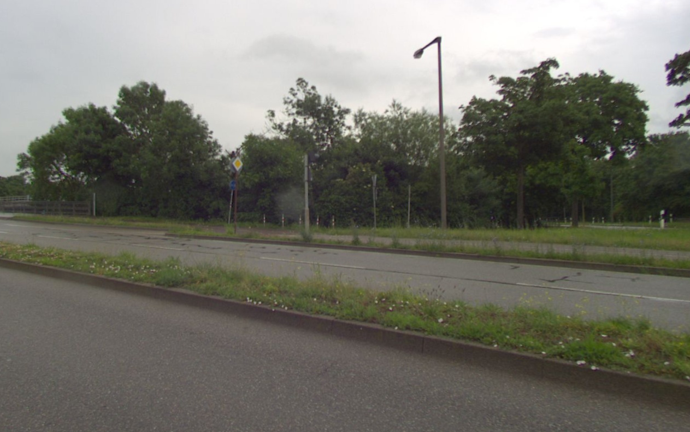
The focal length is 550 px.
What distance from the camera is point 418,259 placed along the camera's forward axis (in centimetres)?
1376

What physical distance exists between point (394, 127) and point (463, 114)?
975 centimetres

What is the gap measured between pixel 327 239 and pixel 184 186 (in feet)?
69.7

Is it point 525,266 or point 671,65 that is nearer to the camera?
point 525,266

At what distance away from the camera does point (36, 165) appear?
4039 cm

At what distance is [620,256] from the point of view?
12741mm

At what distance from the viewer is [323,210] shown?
3934 cm

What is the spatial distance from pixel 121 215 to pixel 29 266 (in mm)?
30650

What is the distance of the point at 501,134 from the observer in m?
31.8

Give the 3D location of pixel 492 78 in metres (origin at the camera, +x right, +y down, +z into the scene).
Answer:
(9.28, -8.52, 35.54)

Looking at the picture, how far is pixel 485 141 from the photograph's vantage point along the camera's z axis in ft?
103

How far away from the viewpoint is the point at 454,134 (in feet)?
131

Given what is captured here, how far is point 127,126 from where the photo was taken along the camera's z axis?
35907 mm

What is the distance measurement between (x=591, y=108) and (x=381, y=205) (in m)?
25.5

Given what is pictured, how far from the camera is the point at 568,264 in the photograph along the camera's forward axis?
13026 mm

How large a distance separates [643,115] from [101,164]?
47459 mm

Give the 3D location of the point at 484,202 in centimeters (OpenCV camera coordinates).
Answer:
(1082, -109, 4458)

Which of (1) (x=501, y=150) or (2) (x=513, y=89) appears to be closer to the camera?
(1) (x=501, y=150)

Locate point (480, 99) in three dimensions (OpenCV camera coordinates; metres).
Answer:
(8.17, -6.96, 34.12)

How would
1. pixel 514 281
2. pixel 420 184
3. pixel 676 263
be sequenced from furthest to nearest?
pixel 420 184 → pixel 676 263 → pixel 514 281

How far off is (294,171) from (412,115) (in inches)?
447

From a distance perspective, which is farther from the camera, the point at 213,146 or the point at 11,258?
the point at 213,146

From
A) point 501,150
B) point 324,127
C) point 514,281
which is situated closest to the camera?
point 514,281
